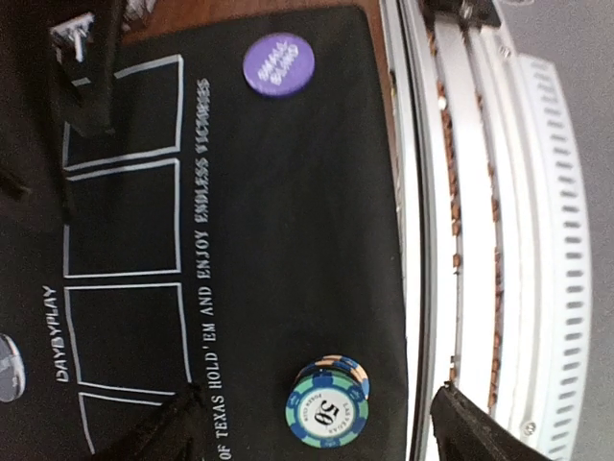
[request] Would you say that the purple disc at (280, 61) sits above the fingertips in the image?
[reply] Yes.
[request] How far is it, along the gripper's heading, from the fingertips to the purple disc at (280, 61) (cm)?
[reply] 15.7 centimeters more.
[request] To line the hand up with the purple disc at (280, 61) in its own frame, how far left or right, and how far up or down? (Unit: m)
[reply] It's 0.027 meters to the left and 0.113 meters up in the gripper's frame.
